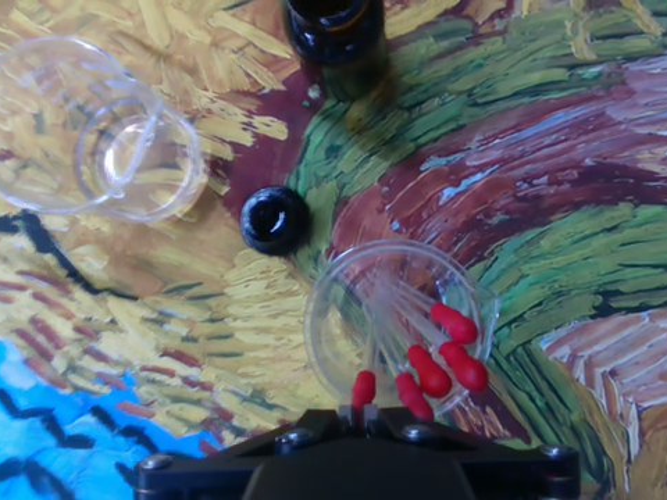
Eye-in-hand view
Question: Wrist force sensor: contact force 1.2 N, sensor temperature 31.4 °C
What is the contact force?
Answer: The contact force is 1.2 N.

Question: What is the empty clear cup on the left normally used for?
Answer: It is normally used for holding liquids.

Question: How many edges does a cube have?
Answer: Twelve edges

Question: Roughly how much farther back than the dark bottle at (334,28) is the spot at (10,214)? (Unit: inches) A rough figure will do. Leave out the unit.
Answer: 5

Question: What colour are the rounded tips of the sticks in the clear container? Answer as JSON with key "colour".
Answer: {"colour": "red"}

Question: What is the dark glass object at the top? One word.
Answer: Bottle

